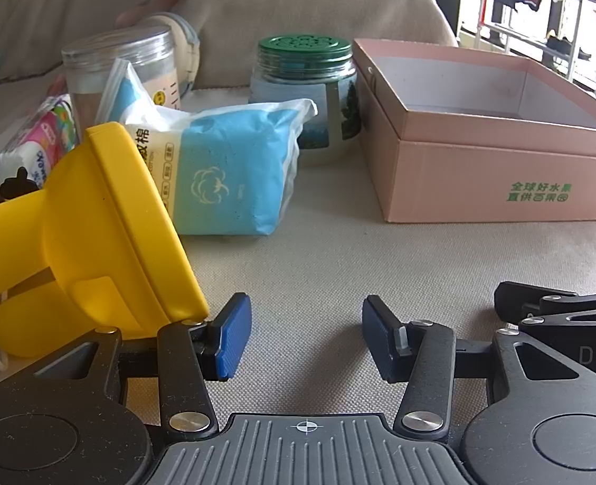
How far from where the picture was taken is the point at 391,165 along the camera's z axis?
206 mm

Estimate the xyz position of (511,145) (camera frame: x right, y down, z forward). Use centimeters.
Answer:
(11.7, -5.1, 18.9)

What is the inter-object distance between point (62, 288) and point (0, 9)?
112.5 centimetres

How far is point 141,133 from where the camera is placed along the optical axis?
170 millimetres

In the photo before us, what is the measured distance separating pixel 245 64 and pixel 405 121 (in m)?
0.256

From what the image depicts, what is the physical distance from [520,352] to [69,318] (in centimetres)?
14.1

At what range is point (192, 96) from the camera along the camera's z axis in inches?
14.98

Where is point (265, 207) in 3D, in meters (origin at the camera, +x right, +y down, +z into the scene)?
(-0.016, -0.017, 0.197)

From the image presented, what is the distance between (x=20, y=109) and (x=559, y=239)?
0.797m

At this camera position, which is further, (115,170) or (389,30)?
(389,30)

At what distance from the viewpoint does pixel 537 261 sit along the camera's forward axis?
19.5 centimetres

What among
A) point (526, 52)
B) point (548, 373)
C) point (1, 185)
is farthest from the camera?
point (526, 52)

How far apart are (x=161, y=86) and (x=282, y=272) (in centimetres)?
13.1

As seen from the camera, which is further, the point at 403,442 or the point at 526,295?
the point at 526,295

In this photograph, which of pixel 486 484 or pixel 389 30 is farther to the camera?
pixel 389 30

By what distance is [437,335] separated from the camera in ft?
0.305

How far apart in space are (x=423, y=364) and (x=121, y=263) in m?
0.087

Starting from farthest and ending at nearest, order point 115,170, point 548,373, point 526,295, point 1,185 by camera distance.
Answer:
point 1,185, point 526,295, point 115,170, point 548,373

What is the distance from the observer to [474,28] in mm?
2582

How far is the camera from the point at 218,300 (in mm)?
177

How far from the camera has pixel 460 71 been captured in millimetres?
341

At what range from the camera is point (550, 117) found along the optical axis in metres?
0.310

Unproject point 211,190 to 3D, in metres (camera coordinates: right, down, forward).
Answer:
(-0.042, -0.024, 0.186)
